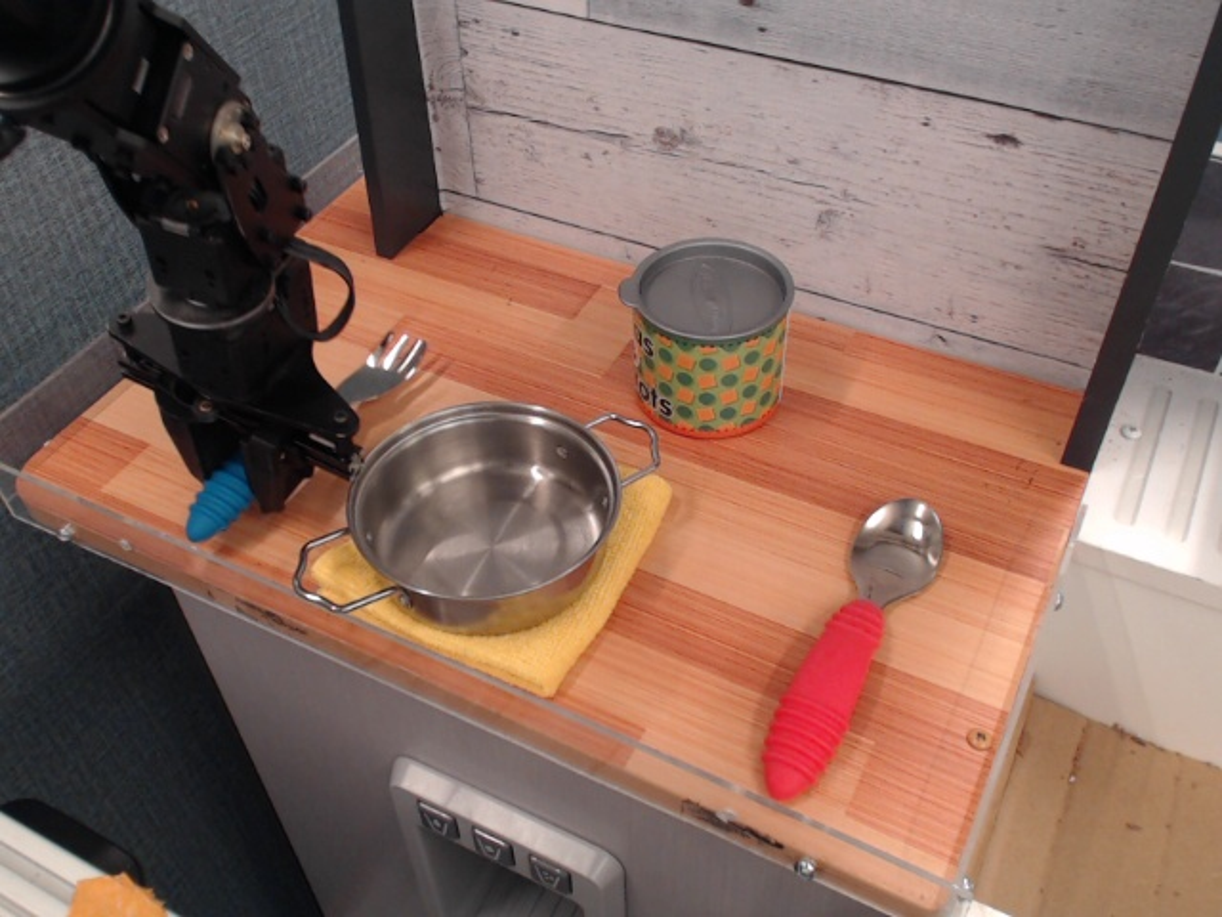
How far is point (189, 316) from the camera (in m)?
0.37
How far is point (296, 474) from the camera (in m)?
0.46
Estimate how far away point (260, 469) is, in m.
0.43
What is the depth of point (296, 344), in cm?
42.3
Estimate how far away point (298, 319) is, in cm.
41.6
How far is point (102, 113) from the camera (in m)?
0.28
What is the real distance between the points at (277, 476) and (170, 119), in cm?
16.3
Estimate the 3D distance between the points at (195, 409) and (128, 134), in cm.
15.9
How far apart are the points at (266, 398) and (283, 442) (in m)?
0.02
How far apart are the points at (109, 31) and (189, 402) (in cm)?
19.9
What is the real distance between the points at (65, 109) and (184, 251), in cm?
10.2
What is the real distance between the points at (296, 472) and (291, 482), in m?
0.004
